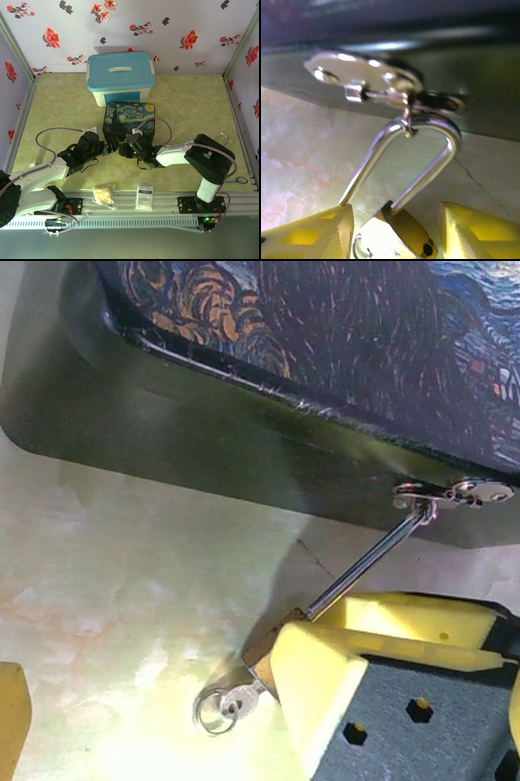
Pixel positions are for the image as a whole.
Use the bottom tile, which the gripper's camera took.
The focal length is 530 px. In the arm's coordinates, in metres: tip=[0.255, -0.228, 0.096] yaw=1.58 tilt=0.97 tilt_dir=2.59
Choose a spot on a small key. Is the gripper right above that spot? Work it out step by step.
Small key: pixel (244, 702)
Where the gripper would land: (101, 645)
Error right in the picture ~ 0.053 m
Error up in the picture ~ -0.019 m
Picture right, in the arm's axes = (cos(yaw), sin(yaw)) = (cos(1.58), sin(1.58)) = (-0.009, 1.000)
Picture up, in the arm's axes = (-sin(yaw), cos(yaw)) = (-1.000, -0.009)
Move = error right * picture right + error up * picture up = 0.053 * (-0.009, 1.000) + (-0.019) * (-1.000, -0.009) = (0.019, 0.053) m
Target = tip + move = (0.255, -0.228) + (0.019, 0.053) = (0.274, -0.175) m
Length of the move = sqrt(0.019**2 + 0.053**2) = 0.056 m
Lined up (within 0.02 m)? 0.056 >= 0.02, so no
